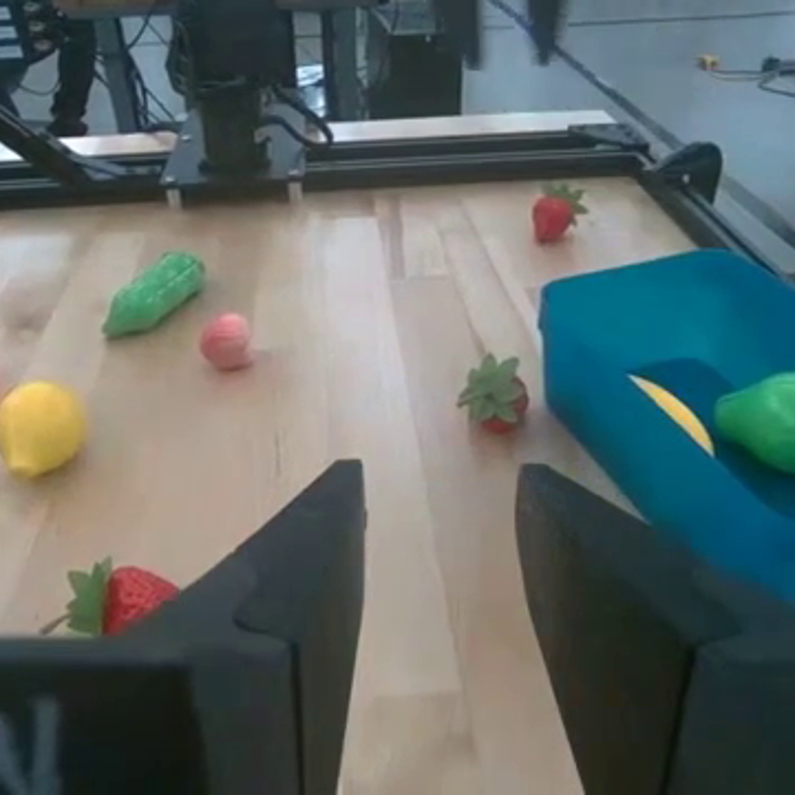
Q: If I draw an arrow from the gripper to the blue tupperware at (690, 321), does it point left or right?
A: right
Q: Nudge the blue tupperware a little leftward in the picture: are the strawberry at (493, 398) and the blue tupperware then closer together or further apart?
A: closer together
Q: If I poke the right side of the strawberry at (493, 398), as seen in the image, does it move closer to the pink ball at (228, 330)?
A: yes
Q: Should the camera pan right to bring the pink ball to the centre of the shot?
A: no
